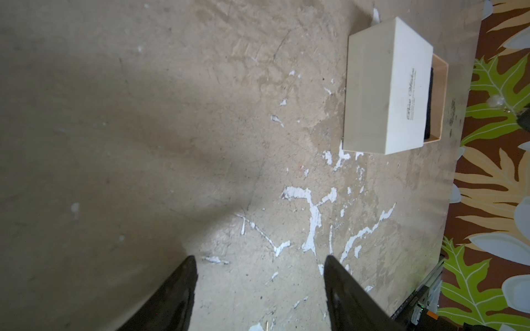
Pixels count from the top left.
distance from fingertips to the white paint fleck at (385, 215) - 230 millimeters
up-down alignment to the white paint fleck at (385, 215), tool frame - down: 86 millimeters
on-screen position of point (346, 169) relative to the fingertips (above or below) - above
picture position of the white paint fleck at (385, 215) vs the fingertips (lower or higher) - higher
